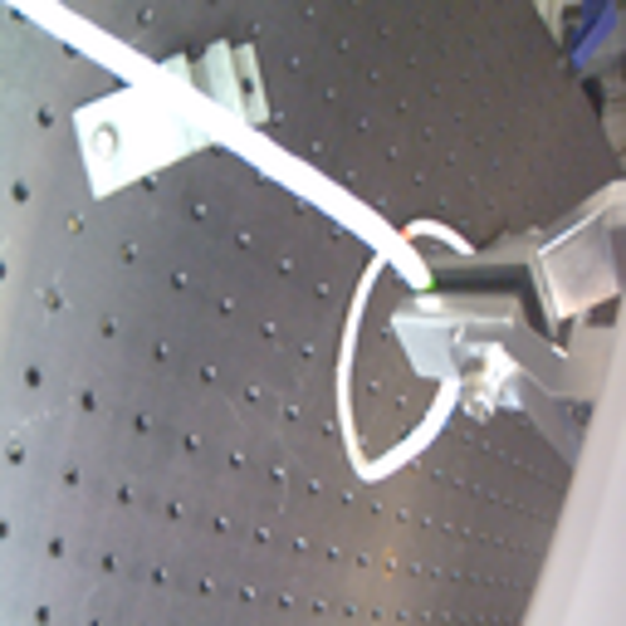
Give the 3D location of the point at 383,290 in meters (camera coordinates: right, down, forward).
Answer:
(0.043, -0.009, 0.291)

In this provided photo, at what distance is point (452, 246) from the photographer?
32.5 cm

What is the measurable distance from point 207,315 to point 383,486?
137 mm

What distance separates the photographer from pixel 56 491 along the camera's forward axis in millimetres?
189

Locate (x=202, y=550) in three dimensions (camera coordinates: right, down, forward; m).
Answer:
(-0.050, 0.084, 0.229)

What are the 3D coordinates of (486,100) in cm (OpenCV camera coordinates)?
(12.9, -11.5, 34.6)

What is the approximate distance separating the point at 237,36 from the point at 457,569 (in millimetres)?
302

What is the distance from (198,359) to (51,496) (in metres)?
0.079

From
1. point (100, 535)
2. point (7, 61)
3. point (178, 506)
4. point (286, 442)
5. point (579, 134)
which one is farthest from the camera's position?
point (579, 134)

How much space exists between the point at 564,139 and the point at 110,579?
43.9 cm

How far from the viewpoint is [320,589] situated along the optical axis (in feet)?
0.892

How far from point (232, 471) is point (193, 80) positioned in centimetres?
13.6

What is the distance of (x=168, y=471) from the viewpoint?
21.8 centimetres

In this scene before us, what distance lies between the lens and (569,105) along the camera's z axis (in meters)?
0.429

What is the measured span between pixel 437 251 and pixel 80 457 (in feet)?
0.738

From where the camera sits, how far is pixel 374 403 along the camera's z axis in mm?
289

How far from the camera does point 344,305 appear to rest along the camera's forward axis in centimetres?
27.4

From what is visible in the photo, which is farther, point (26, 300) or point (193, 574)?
point (193, 574)

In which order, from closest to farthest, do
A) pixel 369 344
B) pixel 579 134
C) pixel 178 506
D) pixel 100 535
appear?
pixel 100 535 < pixel 178 506 < pixel 369 344 < pixel 579 134

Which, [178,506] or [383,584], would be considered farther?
[383,584]

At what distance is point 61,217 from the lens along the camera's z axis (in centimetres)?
18.7

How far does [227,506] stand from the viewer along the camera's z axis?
23.6 centimetres

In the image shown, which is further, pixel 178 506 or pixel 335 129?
pixel 335 129
